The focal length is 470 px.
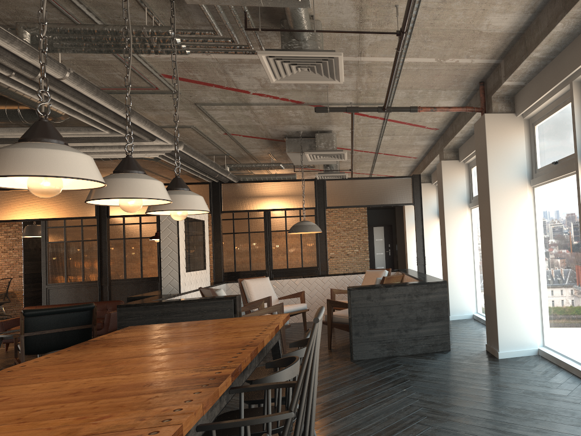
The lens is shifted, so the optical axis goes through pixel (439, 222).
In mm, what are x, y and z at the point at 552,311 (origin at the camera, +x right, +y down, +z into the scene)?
(1187, 935, 4983)

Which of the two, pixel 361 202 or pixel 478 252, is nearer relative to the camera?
pixel 478 252

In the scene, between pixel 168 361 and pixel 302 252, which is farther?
pixel 302 252

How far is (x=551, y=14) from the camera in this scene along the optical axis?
12.1 ft

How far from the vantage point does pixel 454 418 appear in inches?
135

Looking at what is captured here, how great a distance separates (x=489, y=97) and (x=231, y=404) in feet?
13.1

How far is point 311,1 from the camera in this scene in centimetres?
347

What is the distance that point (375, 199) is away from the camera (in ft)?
31.9

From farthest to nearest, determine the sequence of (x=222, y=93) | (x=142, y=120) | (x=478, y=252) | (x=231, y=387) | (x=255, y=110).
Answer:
(x=478, y=252), (x=255, y=110), (x=222, y=93), (x=142, y=120), (x=231, y=387)

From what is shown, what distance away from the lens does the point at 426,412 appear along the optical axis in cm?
357

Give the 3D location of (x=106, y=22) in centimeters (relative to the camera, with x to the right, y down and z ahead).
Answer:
(-255, -153, 360)

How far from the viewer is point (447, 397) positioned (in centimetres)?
389

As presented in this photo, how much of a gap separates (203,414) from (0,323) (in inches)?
332

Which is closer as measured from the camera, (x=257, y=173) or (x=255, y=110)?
(x=255, y=110)

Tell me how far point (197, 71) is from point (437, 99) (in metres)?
2.72

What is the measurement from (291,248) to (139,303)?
537 centimetres

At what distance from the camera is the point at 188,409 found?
1477 mm

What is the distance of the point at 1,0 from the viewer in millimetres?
3223

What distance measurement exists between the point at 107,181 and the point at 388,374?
3.21 meters

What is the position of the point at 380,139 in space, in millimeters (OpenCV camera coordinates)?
(-1014, -1412, 8048)

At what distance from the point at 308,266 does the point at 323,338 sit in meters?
3.82

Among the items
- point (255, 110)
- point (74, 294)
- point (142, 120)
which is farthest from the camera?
point (74, 294)

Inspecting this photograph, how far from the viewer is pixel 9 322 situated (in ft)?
24.6
